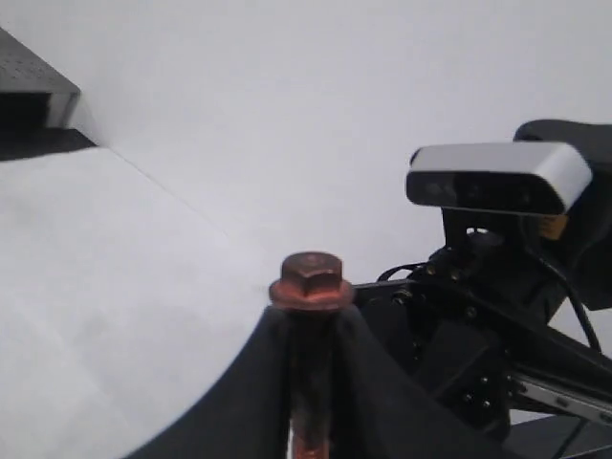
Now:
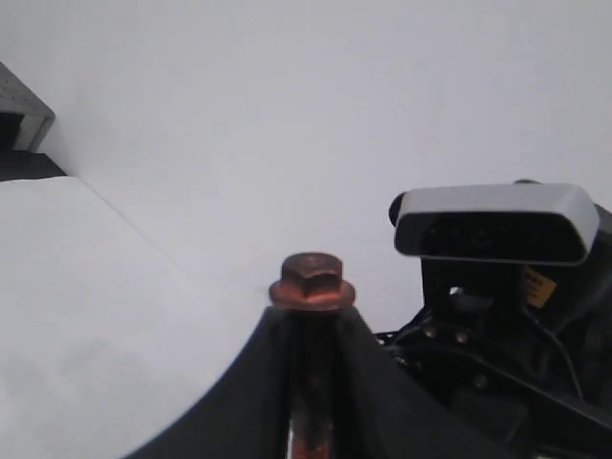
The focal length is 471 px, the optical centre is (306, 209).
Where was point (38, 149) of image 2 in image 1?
[68, 125]
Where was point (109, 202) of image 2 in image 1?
[140, 169]
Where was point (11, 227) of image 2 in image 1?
[52, 199]
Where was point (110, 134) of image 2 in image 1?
[133, 103]
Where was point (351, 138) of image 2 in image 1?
[367, 80]
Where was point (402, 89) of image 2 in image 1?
[415, 22]
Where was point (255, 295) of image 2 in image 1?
[288, 247]
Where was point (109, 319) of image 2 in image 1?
[152, 278]
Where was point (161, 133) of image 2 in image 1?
[180, 96]
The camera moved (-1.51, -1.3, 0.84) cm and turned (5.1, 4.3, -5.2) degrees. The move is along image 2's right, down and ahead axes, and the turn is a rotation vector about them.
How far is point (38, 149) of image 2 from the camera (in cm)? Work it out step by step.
In image 1: (68, 125)
Lens distortion: small
With the camera's turn undone = (68, 125) rotated by (-5.1, -4.3, 5.2) degrees = (33, 142)
Parallax in y = 142 − 149 = -7 px, too small to triangulate
Depth ≈ 82.1 cm
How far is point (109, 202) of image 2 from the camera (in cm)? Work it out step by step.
In image 1: (140, 169)
Lens distortion: small
With the camera's turn undone = (140, 169) rotated by (-5.1, -4.3, 5.2) degrees = (103, 194)
Parallax in y = 194 − 202 = -8 px, too small to triangulate
Depth ≈ 79.0 cm
